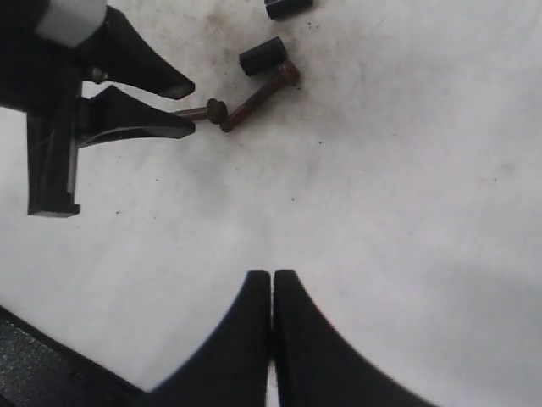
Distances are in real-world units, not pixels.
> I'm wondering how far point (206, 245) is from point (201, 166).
I get 6cm.
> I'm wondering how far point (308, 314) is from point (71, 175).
I get 17cm.
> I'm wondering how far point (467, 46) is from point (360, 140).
I get 9cm.
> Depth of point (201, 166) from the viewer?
I'd say 33cm.
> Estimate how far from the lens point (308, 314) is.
The depth is 9cm.
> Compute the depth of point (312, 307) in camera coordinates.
9cm from the camera.
